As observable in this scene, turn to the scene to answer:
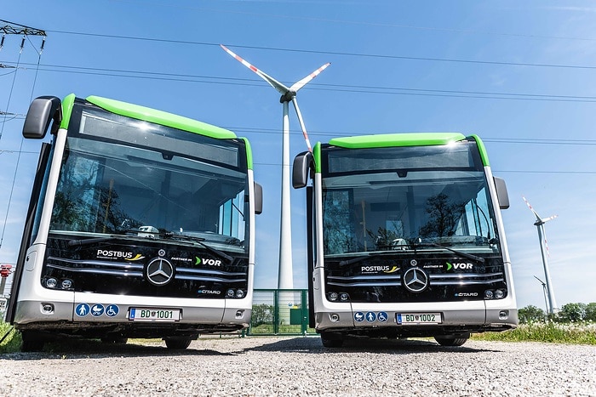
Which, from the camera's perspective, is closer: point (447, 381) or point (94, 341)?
point (447, 381)

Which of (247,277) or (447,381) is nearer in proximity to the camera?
(447,381)

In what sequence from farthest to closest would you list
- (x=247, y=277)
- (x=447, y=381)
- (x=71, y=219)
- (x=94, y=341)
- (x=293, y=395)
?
(x=94, y=341) > (x=247, y=277) > (x=71, y=219) > (x=447, y=381) > (x=293, y=395)

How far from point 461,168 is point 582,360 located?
9.61ft

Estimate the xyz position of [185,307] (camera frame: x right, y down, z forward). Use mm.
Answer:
(-1402, 1355, 5480)

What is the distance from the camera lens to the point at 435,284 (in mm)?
5879

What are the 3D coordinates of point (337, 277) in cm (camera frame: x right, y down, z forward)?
(55, 109, 609)

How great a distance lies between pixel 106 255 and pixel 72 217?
60 centimetres

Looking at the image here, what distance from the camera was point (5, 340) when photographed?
7.89m

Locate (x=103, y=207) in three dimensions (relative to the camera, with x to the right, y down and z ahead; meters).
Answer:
(-2.38, 0.11, 5.38)

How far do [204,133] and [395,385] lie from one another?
4659 millimetres

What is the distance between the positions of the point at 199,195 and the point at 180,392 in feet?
12.1

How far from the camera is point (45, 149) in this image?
18.7 ft

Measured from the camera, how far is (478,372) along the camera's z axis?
142 inches

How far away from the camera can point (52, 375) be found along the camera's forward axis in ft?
11.6

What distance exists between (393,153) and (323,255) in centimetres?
191

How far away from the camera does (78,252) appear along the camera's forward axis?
16.5ft

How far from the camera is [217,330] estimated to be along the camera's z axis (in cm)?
600

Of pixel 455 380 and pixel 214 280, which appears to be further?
pixel 214 280

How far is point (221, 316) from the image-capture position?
573cm

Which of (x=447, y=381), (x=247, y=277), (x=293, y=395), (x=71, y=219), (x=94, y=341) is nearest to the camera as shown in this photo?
(x=293, y=395)

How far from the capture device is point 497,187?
21.7ft

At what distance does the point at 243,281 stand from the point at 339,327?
1446mm
